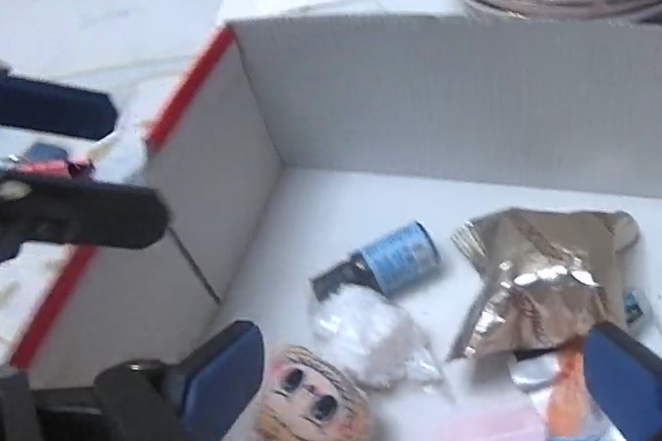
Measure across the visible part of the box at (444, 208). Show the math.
Real size ≈ 15.4 cm
Endpoints: (444, 17), (444, 353)
Size in the image = 353 - 17 = 336 px
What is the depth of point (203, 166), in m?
0.30
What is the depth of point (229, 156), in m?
0.33
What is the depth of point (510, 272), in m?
0.27
